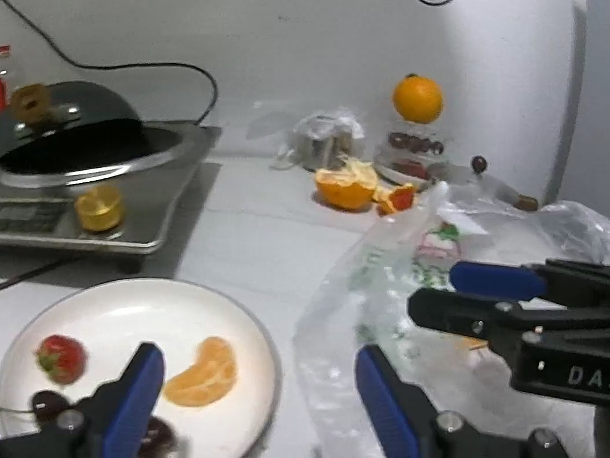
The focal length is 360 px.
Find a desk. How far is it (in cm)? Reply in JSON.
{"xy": [236, 246], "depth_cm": 39.9}
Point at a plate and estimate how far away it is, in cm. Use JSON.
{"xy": [144, 304], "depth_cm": 27.1}
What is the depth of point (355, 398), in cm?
22.6
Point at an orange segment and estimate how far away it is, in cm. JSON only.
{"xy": [205, 374], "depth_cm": 20.7}
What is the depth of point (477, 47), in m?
0.592
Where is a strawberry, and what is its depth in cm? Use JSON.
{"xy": [61, 359], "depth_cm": 20.0}
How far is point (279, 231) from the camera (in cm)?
43.7
